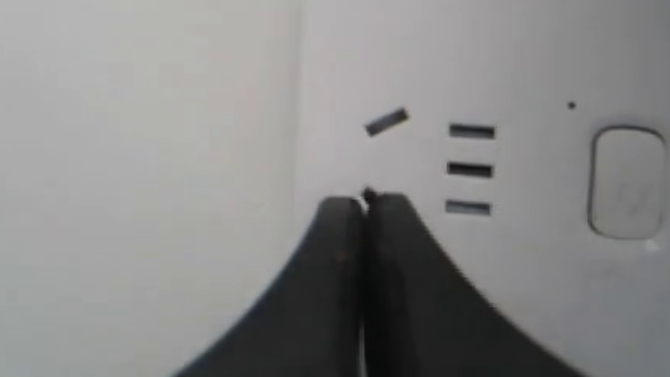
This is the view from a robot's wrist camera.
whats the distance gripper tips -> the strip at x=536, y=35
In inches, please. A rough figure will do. 2 inches
